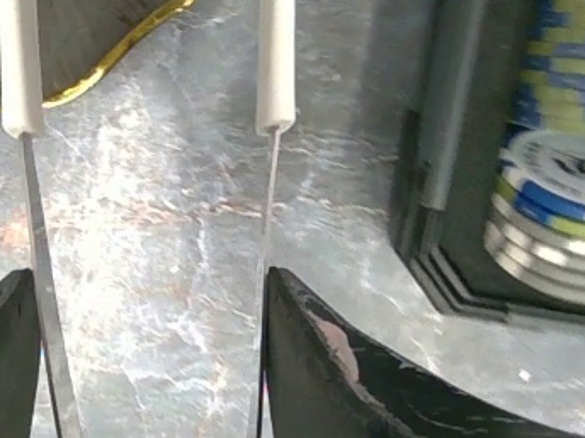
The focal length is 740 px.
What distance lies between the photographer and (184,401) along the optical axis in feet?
0.831

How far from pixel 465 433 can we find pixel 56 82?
0.511 feet

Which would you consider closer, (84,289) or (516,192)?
(516,192)

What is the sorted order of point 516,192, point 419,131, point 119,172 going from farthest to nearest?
point 119,172, point 419,131, point 516,192

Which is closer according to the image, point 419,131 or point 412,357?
point 419,131

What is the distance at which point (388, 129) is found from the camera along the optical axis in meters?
0.238

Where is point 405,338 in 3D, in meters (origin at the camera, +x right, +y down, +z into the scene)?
(0.035, 0.039, 0.251)

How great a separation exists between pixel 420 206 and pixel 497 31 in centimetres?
4.5

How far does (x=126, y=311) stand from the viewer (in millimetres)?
246

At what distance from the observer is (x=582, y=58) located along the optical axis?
0.174 metres

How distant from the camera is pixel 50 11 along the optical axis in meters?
0.201

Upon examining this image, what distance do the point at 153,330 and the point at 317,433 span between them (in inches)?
6.20

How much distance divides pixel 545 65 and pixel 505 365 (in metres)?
0.112

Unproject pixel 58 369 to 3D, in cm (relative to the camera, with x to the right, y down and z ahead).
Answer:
(-8.2, 5.3, 25.0)

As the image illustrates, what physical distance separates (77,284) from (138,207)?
1.36 inches

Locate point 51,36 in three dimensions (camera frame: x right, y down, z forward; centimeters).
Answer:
(-6.8, -5.2, 19.9)

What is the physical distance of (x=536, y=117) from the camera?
0.181 m

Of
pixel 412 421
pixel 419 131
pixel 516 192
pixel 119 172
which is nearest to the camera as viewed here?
pixel 412 421

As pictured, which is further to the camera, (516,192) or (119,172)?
(119,172)

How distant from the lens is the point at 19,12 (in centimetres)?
13.6

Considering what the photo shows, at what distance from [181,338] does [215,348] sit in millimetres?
12

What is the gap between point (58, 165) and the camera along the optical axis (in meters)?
0.236

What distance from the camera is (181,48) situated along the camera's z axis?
230 mm
